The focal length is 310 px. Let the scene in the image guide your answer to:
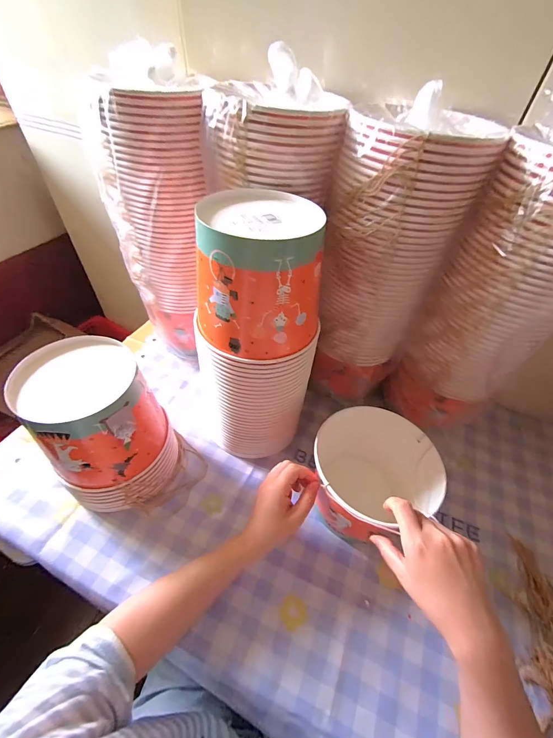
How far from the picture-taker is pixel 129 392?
1.158 ft

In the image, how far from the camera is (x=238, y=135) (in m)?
0.35

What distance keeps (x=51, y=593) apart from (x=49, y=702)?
1.10 meters

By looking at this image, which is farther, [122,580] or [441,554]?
[122,580]

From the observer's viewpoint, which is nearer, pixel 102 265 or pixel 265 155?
pixel 265 155

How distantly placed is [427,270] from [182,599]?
0.49 m

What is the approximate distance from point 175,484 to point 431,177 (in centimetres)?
51.6

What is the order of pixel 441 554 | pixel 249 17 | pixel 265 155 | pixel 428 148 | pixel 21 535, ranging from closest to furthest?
pixel 441 554 → pixel 428 148 → pixel 265 155 → pixel 21 535 → pixel 249 17

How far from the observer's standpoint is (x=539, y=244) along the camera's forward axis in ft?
1.02

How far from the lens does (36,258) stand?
2.892ft

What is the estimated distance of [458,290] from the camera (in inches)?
15.33

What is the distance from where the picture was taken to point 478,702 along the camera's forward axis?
0.24m

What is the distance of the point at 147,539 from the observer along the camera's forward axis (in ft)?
1.37

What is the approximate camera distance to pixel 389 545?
323mm

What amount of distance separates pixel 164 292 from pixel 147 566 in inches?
16.64

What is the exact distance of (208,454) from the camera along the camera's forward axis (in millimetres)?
517

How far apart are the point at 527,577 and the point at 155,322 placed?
0.72 m

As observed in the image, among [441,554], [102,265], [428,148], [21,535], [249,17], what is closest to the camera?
[441,554]

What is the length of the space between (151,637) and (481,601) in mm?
326

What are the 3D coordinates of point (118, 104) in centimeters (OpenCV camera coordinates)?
(-18.2, -30.2, 36.9)

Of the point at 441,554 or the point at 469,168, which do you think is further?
the point at 469,168

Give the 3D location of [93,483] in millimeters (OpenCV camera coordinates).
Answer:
(-236, 148, 396)

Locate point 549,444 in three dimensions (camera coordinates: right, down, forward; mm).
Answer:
(521, 147, 585)
